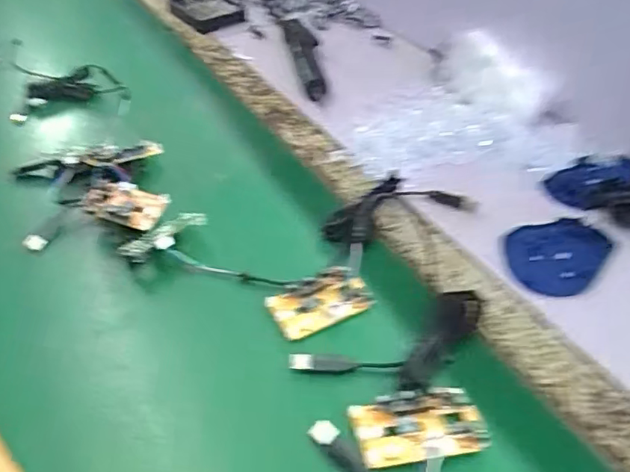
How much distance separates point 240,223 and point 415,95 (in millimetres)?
300

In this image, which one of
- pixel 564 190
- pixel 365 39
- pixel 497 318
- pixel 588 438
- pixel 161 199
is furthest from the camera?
pixel 365 39

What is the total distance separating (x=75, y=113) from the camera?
72.2 cm

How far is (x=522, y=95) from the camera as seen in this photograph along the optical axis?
0.650 meters

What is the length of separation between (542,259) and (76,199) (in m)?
0.451

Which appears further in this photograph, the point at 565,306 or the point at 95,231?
the point at 95,231

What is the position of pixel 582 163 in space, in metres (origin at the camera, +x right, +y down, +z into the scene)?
(0.276, -0.079, 0.619)

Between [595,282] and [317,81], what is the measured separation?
380mm

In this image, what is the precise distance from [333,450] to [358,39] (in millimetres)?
681

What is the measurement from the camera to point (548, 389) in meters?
0.414

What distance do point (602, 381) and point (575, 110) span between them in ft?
1.160

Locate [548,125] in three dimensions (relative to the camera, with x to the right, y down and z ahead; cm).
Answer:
(25.8, -12.9, 65.5)

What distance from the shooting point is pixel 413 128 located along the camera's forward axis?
636 millimetres

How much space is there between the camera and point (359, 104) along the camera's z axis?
2.293 ft

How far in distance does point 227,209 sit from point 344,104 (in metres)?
0.229

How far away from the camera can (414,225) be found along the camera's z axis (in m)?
0.532

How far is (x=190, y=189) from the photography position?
590 mm

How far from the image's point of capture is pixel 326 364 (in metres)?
0.417

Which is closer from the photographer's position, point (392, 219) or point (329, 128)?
point (392, 219)

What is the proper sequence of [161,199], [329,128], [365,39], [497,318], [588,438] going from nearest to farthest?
[588,438] < [497,318] < [161,199] < [329,128] < [365,39]

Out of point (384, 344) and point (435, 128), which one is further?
point (435, 128)

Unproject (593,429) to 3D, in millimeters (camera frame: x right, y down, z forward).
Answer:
(178, 125, 397)

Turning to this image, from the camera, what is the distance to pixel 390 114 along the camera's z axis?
677 mm
